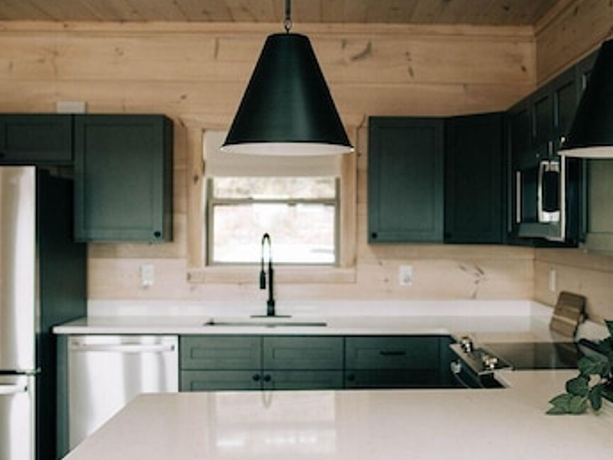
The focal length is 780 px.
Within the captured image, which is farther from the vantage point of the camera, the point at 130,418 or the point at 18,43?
the point at 18,43

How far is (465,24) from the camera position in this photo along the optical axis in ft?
15.3

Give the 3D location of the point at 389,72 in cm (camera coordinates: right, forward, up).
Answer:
(51, 475, 96)

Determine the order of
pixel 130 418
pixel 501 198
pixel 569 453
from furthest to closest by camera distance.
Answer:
pixel 501 198, pixel 130 418, pixel 569 453

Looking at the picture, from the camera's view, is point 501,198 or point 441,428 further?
point 501,198

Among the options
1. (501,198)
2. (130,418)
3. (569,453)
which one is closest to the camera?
(569,453)

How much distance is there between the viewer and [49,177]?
4143mm

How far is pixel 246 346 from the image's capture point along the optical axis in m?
4.20

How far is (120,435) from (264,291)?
279 cm

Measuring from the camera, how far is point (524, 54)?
15.5 ft

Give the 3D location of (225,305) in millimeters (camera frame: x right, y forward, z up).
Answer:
(-487, 4786, -460)

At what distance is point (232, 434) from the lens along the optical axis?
1996mm

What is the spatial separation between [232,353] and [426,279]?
1317mm

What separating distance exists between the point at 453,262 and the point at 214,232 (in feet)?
4.87

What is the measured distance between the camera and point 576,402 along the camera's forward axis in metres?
2.14

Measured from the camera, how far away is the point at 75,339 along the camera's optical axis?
13.9 feet

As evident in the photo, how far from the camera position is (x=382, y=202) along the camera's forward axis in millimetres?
4482

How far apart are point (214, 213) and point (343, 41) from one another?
4.28ft

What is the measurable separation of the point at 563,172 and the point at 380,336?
1.59 metres

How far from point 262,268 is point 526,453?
307 cm

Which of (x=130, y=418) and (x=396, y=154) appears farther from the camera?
(x=396, y=154)

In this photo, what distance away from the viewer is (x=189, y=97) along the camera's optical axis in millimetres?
4790

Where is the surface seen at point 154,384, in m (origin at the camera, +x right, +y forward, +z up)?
(-0.81, 4.23, -0.82)
